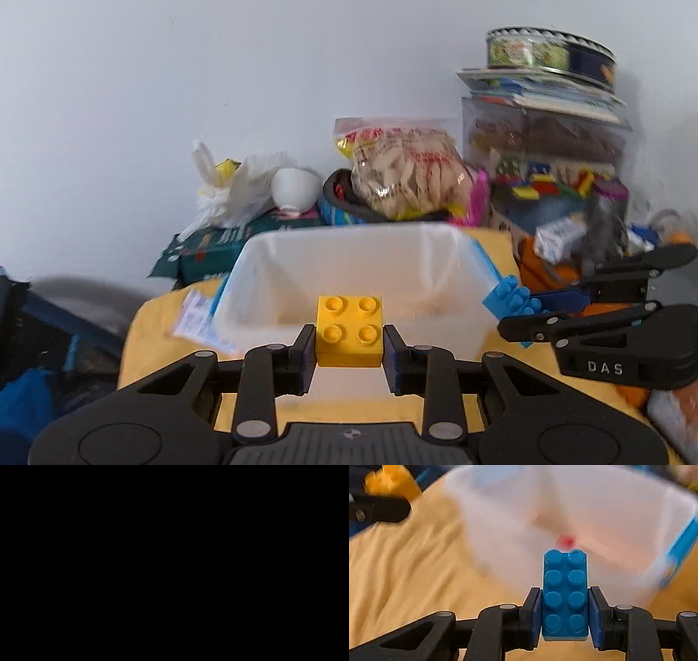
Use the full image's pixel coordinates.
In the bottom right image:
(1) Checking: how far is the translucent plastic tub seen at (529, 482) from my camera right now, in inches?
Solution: 17.8 in.
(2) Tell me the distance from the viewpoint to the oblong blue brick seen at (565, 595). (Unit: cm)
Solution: Its depth is about 13.3 cm.
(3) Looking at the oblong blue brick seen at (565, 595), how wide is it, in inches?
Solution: 0.8 in
